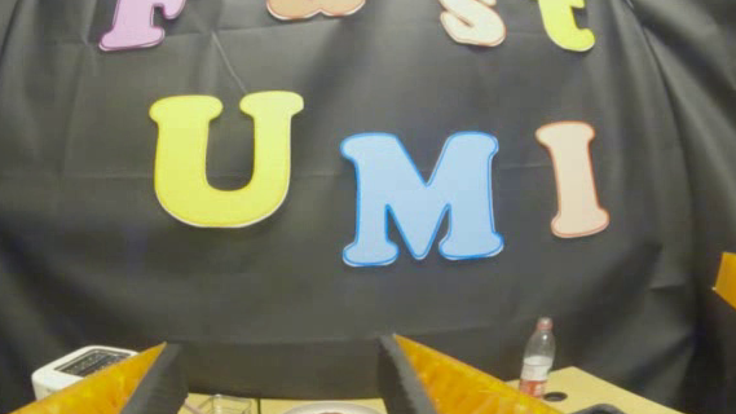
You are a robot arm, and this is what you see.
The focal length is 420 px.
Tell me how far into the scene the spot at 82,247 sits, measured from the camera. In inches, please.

about 32 inches

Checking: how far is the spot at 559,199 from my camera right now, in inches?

about 39 inches

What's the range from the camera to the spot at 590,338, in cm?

about 98 centimeters

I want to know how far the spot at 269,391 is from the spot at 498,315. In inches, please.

about 22 inches

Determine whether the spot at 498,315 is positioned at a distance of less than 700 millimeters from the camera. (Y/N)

N

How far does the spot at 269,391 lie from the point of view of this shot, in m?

about 0.86 meters

